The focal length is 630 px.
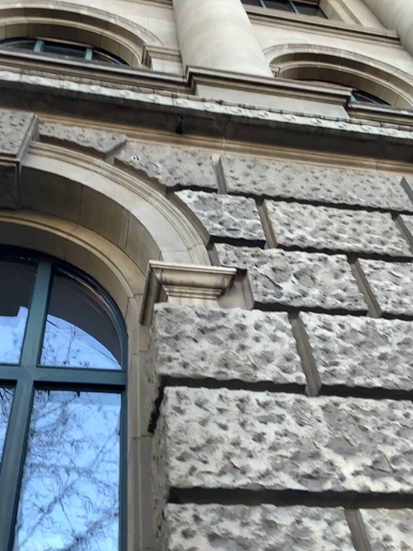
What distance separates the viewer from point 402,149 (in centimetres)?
464

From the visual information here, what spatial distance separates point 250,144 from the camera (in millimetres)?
4368

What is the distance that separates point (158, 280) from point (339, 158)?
1.95 m

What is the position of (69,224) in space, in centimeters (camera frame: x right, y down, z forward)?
(-82, -31, 378)

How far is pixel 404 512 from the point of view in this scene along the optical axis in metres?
2.28

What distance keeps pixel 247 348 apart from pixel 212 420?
0.44 meters

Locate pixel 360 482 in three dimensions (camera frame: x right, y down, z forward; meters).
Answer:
(0.57, 0.77, 2.33)

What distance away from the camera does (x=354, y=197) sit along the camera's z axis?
4.02 m

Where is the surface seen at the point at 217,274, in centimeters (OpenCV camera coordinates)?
(6, 0, 314)

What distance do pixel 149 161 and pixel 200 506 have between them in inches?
92.1

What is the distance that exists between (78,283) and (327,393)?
7.07ft

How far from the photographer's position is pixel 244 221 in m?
3.57

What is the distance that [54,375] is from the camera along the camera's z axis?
3.26 m

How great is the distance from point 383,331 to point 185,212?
1.26 meters

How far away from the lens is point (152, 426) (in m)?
2.44

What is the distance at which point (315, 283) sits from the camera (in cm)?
323

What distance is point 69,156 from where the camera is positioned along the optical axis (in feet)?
12.6

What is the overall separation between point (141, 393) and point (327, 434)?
0.88m
